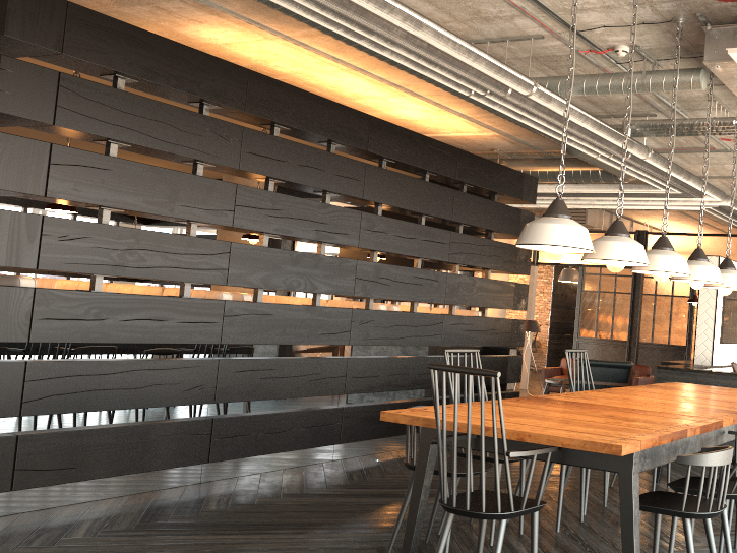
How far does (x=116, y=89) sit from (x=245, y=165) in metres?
0.97

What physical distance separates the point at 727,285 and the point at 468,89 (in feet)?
7.43

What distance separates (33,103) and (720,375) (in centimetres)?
617

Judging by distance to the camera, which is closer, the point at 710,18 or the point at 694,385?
the point at 710,18

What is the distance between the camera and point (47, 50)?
5.12m

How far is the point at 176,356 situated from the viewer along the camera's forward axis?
5846mm

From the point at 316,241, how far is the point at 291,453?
1577mm

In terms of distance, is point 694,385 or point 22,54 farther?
point 694,385

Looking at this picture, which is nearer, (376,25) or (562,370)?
(376,25)

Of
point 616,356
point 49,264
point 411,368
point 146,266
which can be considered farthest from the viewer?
point 616,356

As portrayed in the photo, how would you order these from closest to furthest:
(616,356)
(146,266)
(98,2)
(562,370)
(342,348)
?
(146,266)
(98,2)
(342,348)
(562,370)
(616,356)

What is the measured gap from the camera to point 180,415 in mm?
5889

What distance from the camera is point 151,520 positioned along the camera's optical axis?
504 centimetres

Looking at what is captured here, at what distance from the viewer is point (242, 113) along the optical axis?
6.13 meters

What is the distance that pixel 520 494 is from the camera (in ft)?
15.7

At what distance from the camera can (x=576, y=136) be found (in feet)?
22.1

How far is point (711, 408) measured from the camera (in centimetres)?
461

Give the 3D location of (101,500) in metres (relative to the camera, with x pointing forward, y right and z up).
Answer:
(5.50, -1.46, -1.29)

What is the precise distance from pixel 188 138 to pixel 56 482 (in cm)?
211

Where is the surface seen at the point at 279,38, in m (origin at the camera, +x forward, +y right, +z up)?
(6.50, -0.60, 1.71)

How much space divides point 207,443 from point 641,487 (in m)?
3.08

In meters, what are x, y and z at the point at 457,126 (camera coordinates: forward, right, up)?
(8.65, 0.89, 1.52)

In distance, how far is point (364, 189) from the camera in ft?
22.9
